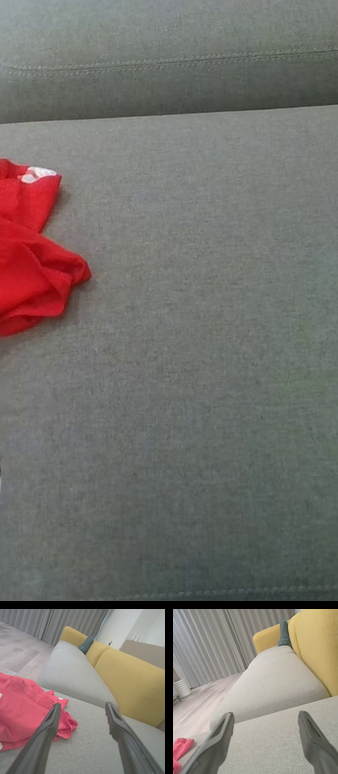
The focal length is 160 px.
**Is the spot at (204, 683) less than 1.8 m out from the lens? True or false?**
false

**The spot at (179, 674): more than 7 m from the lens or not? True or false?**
false

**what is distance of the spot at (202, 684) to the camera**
The camera is 4.27 m from the spot at (202, 684).

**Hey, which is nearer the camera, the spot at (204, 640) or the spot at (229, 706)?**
Going with the spot at (229, 706).

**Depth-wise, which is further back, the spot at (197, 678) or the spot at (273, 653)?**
I think the spot at (197, 678).

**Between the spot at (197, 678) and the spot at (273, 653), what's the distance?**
Looks like 2.89 m.

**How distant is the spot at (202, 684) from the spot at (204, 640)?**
Around 1.10 m.

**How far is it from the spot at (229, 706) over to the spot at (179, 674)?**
Around 3.73 m.

